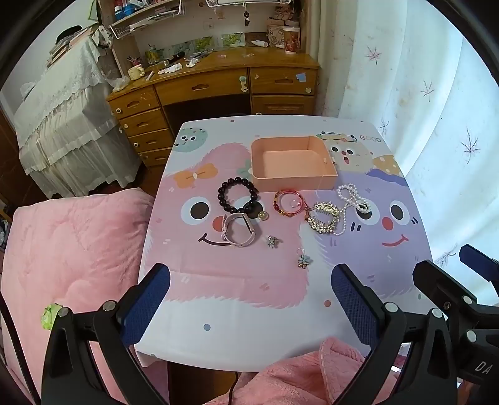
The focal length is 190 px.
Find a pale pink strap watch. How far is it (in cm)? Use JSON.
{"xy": [227, 218], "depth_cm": 37.1}
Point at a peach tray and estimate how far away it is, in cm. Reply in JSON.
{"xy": [284, 162], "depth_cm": 44.8}
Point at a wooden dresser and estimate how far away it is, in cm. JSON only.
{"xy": [276, 82], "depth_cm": 78.2}
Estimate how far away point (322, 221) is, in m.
0.37
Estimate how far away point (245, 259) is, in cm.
34.3
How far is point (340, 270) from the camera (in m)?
0.10
